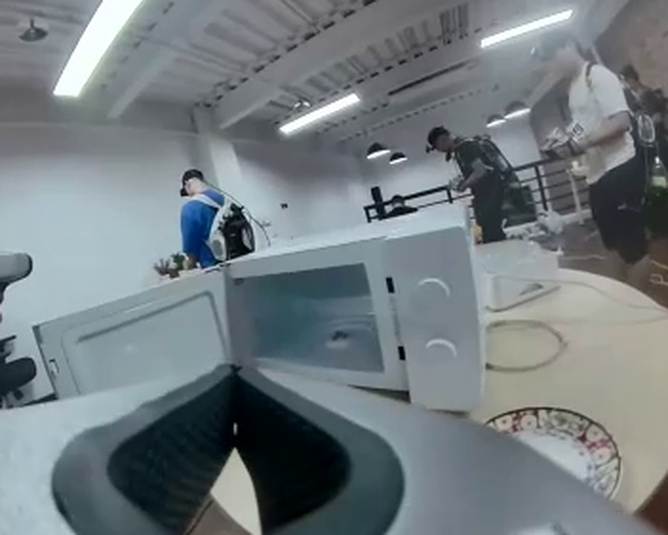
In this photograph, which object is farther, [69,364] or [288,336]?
[288,336]

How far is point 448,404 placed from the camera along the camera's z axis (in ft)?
1.280

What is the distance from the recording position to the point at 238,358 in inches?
22.32

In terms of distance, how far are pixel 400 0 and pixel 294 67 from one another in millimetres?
1339

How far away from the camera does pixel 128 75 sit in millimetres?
1784

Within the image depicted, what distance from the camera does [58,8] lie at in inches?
33.96

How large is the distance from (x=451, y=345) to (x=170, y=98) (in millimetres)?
3814

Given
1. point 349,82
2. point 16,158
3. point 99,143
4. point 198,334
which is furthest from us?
point 349,82

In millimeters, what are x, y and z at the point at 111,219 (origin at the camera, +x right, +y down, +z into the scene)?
(-2146, -435, 2214)

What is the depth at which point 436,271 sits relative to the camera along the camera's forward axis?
1.134 feet

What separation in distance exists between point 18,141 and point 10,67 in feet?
2.265

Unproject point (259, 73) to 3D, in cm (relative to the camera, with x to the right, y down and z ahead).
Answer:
(-76.9, -236.9, 296.8)

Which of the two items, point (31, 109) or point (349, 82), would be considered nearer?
point (31, 109)

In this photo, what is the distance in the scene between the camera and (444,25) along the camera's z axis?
3076 mm

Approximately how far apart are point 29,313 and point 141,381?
2433 mm

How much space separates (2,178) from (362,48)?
372.7 centimetres

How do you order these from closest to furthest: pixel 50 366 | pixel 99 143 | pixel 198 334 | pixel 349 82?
pixel 50 366
pixel 198 334
pixel 99 143
pixel 349 82

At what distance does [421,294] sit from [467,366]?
0.361 ft

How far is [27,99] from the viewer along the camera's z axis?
1342 millimetres

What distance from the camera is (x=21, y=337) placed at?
1.445 m

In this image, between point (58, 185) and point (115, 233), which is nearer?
point (58, 185)

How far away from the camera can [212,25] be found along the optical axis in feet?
6.119

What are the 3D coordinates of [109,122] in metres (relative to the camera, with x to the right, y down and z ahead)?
(-2.270, -1.528, 2.139)
